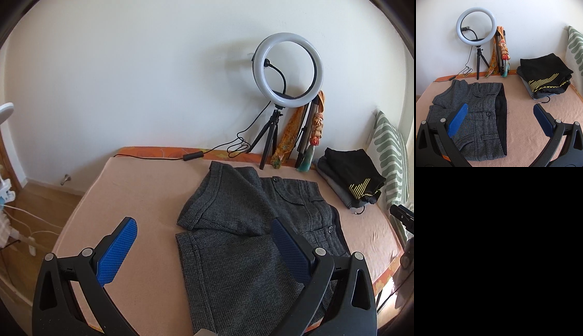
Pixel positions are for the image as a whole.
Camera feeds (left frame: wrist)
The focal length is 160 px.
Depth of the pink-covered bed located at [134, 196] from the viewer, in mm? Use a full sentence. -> Looking through the camera, the pink-covered bed located at [134, 196] is about 369 millimeters away.
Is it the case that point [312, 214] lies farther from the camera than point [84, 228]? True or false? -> true
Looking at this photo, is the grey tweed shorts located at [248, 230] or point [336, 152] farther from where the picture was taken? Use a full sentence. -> Of the grey tweed shorts located at [248, 230] and point [336, 152], the more distant from the viewpoint is point [336, 152].
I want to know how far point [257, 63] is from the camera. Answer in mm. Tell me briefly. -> The distance from the camera to point [257, 63] is 346 millimeters.
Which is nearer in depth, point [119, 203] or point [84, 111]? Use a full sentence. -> Point [119, 203] and point [84, 111] differ in depth, and the closer of them is point [119, 203].
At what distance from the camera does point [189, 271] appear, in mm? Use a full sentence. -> Seen from the camera, point [189, 271] lies at a depth of 221 millimeters.
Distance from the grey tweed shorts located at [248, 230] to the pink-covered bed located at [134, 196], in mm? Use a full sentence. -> Measured point to point, the pink-covered bed located at [134, 196] and the grey tweed shorts located at [248, 230] are 277 millimeters apart.
